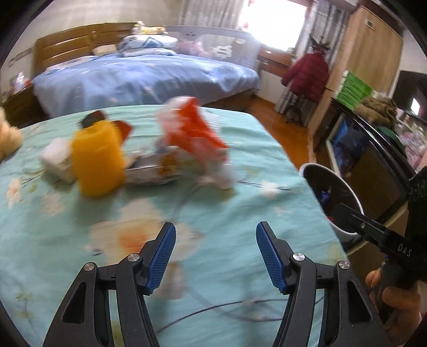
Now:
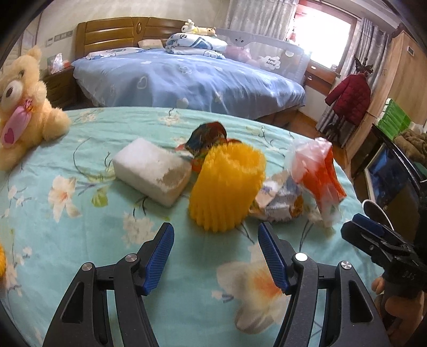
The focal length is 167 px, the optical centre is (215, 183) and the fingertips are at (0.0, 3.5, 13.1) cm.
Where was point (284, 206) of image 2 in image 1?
[147, 166]
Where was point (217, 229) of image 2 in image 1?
[90, 194]
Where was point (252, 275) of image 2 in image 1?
[119, 233]
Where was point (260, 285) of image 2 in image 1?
[126, 242]
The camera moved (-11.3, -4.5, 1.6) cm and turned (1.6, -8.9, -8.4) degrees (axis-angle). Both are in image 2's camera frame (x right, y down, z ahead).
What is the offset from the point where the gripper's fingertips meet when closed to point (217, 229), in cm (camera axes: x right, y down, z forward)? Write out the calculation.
In image 1: (90, 194)
Lens distortion: too large to triangulate
Estimated depth ≈ 15.5 cm
Right of the camera = (x - centre x) * depth / focal length = (217 - 215) * 15.5 / 167 = 0.2 cm
Down from the camera = (y - centre y) * depth / focal length = (229 - 183) * 15.5 / 167 = 4.3 cm
From the fingertips = (right, down, depth) - fingertips = (0.2, 4.3, 15.5) - (0.0, 3.5, 13.1) = (0.2, 0.8, 2.4) cm
Is that point where the fingertips would close? no
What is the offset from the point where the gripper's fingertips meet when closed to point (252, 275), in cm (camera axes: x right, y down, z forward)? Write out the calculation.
In image 1: (119, 233)
Lens distortion: too large to triangulate
Estimated depth ≈ 13.6 cm
Right of the camera ≈ 3.5 cm
Down from the camera ≈ 8.6 cm
From the fingertips = (right, down, depth) - fingertips = (3.5, 8.6, 13.6) - (0.0, 3.5, 13.1) = (3.5, 5.1, 0.5) cm
Is that point where the fingertips would close? no
